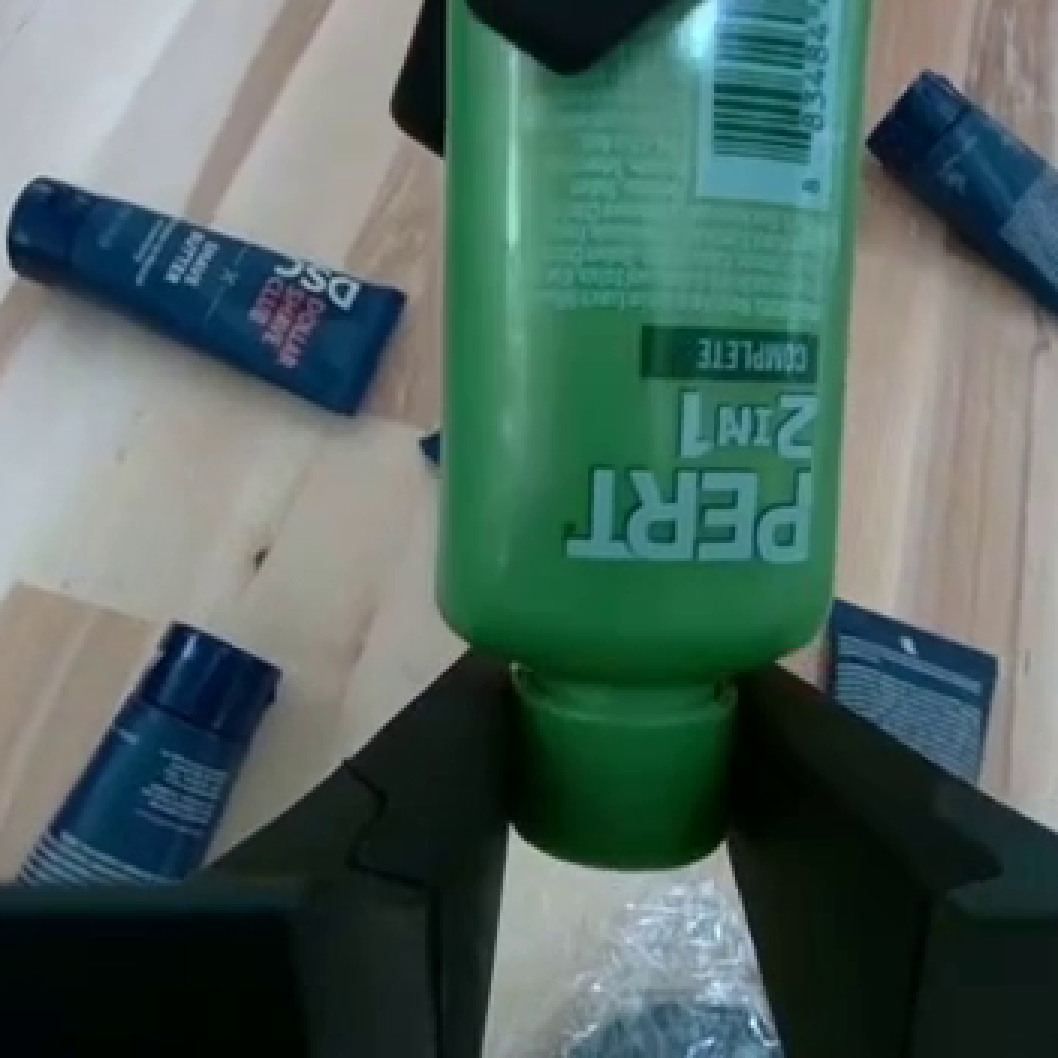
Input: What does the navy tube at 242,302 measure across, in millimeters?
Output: Somewhere near 32 millimeters.
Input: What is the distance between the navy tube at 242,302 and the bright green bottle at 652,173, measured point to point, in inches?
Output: It's about 8.4 inches.
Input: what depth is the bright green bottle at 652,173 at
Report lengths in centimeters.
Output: Roughly 7.7 centimeters.
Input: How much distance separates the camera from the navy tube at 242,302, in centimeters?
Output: Close to 26.8 centimeters.
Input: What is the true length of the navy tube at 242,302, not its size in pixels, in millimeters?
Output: I'd say 103 millimeters.
